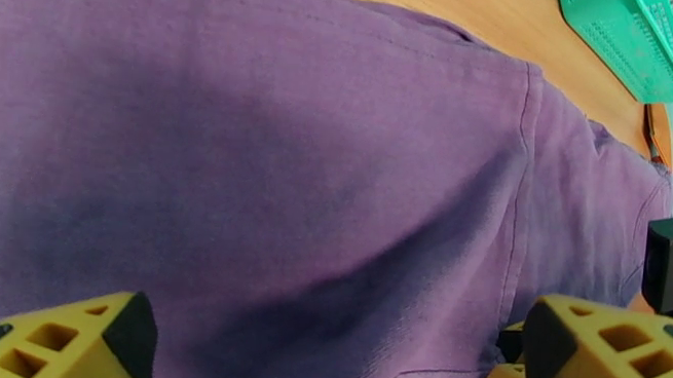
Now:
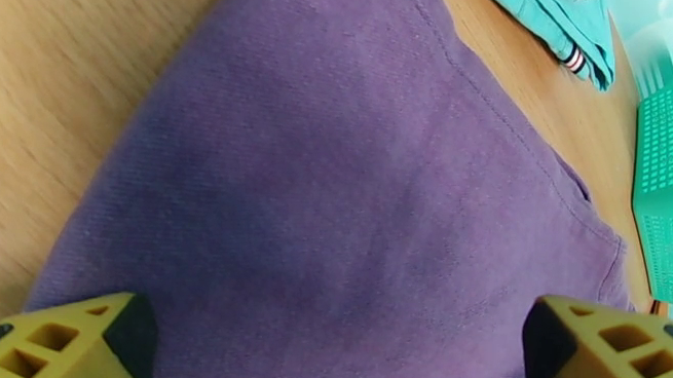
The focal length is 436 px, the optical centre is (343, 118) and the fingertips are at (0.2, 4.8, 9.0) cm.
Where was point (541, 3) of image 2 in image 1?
out of view
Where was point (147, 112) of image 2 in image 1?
out of view
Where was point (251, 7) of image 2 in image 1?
out of view
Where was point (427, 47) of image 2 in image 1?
out of view
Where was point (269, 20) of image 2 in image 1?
out of view
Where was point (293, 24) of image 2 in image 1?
[5, 53]
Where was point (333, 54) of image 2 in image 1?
[44, 56]
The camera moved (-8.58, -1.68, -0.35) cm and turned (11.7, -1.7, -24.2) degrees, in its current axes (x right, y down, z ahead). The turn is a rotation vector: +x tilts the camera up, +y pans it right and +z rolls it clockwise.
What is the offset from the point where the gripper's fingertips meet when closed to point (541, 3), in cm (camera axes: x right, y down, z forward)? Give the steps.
Match in image 1: out of view, so can't triangulate
Estimated depth ~ 24.4 cm
Right of the camera ~ 12.5 cm
Down from the camera ~ -7.2 cm
From the fingertips = (right, down, depth) - fingertips = (12.5, -7.2, 24.4) - (0.2, 4.8, 9.0) = (12.3, -12.0, 15.4) cm
Between the fingers? no
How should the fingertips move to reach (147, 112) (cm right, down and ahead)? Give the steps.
Match in image 1: out of view, so can't triangulate
Estimated depth ~ 10.3 cm
Right of the camera ~ -5.0 cm
Down from the camera ~ -0.1 cm
From the fingertips = (right, down, depth) - fingertips = (-5.0, -0.1, 10.3) - (0.2, 4.8, 9.0) = (-5.2, -4.9, 1.3) cm
Between the fingers? no
